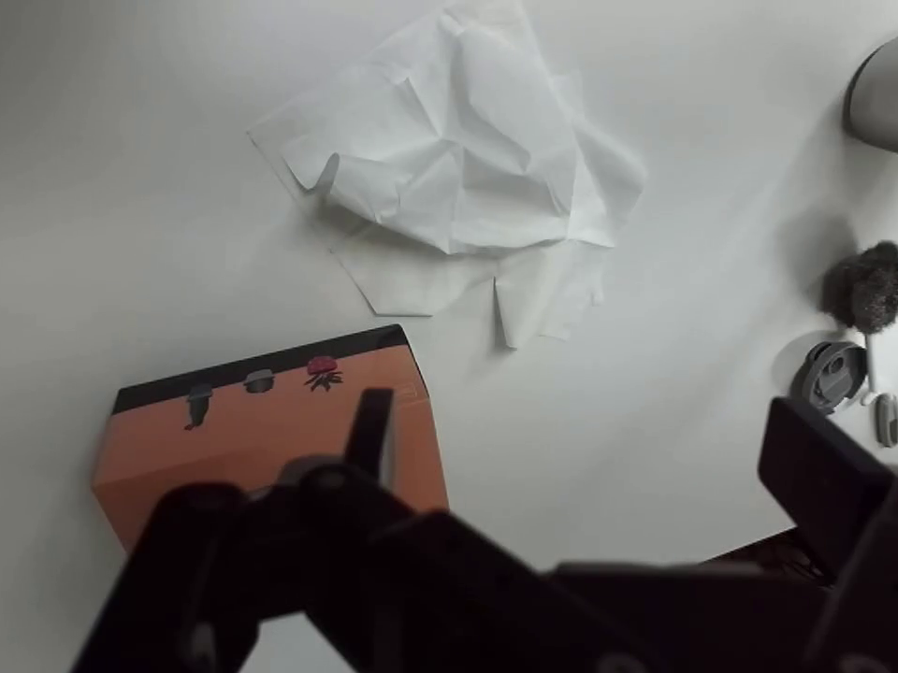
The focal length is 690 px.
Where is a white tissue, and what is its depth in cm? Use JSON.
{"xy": [443, 146], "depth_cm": 51.4}
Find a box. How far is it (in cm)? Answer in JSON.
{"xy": [214, 423], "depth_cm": 50.4}
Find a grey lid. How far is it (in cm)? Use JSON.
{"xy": [830, 377], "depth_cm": 75.6}
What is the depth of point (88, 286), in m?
0.520
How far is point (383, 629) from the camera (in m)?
0.098
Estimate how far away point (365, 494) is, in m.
0.112
